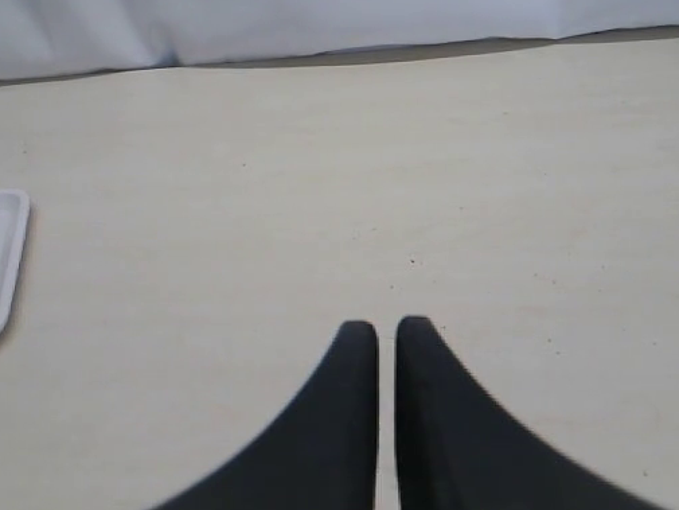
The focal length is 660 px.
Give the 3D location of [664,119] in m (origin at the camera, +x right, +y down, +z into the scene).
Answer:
(0.251, -0.105, 0.502)

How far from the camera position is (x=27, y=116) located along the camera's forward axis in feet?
2.271

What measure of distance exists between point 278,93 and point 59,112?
23.0 centimetres

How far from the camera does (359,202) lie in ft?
1.566

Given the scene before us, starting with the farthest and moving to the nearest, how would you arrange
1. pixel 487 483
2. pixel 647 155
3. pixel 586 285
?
pixel 647 155 > pixel 586 285 > pixel 487 483

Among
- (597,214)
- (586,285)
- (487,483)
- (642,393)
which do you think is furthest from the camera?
(597,214)

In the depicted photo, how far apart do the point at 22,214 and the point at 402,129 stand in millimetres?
307

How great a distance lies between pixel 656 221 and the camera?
410mm

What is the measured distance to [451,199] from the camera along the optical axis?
46.3 centimetres

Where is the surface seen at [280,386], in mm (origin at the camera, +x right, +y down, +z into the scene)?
(-31, 69, 355)

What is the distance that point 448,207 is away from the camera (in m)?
0.455

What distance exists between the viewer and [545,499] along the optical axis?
0.062m

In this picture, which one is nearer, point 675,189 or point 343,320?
point 343,320

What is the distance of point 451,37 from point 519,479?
64.4 cm

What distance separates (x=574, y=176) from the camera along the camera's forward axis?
460mm

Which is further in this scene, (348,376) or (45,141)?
(45,141)

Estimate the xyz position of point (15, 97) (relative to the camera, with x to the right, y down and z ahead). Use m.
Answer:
(-0.356, -0.174, 0.738)

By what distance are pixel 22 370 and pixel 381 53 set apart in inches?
18.36

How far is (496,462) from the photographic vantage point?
0.233ft

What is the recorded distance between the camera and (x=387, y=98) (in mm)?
604

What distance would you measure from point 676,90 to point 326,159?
0.294 metres

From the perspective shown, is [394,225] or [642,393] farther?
[394,225]

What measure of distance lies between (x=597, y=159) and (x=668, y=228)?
0.291 ft
